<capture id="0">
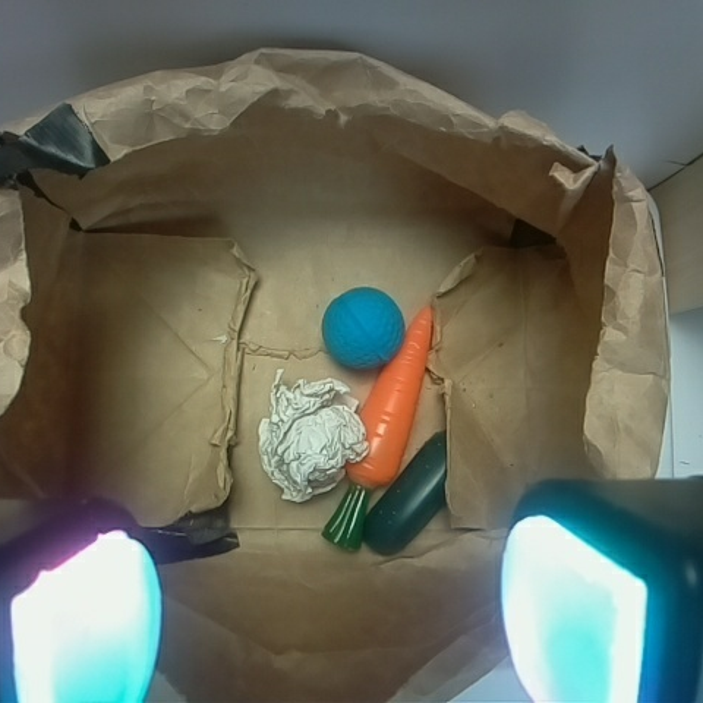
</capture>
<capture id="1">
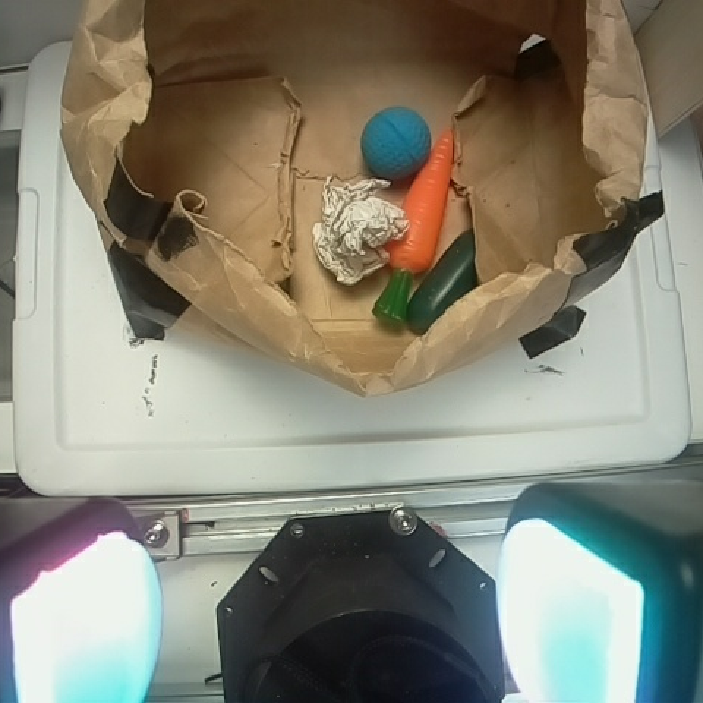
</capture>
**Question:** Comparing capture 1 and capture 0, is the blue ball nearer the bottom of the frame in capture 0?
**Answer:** yes

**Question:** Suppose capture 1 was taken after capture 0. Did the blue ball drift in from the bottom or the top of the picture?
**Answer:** the bottom

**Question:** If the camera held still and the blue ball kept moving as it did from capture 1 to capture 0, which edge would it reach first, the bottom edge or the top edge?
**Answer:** the bottom edge

